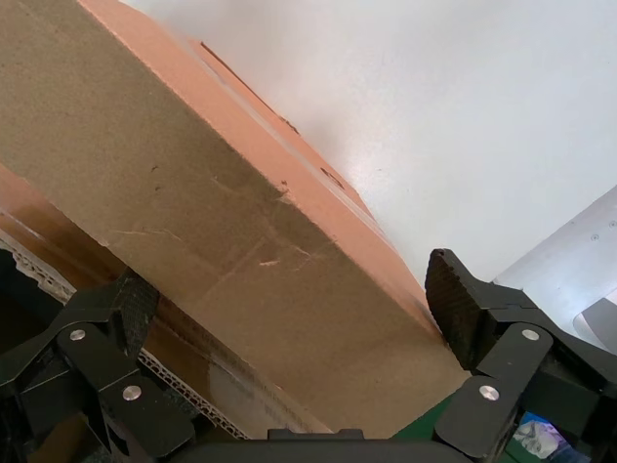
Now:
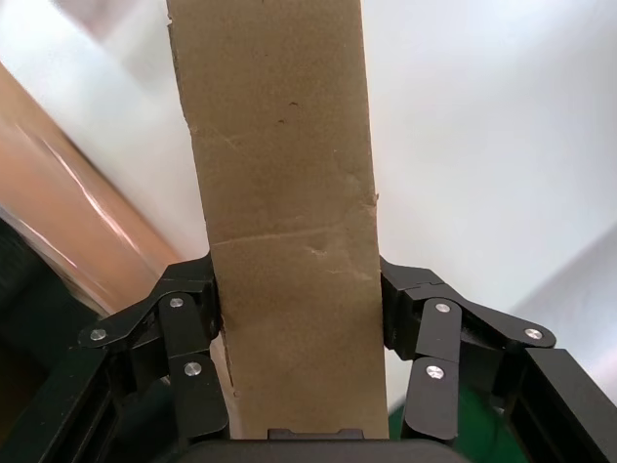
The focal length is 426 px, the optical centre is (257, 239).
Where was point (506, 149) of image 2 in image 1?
out of view
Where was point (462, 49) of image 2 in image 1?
out of view
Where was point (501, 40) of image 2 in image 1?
out of view
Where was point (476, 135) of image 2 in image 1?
out of view
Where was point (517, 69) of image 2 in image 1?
out of view
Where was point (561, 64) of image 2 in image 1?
out of view
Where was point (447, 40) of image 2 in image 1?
out of view
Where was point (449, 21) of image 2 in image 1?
out of view
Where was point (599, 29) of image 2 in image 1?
out of view
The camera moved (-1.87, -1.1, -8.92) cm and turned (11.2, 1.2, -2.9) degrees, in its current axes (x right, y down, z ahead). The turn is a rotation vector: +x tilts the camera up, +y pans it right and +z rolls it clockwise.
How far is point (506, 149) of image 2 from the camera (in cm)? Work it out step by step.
Match in image 1: out of view, so can't triangulate
Depth by eye ≈ 40.6 cm
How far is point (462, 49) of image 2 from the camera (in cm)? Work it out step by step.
Match in image 1: out of view, so can't triangulate
Depth by eye ≈ 38.8 cm
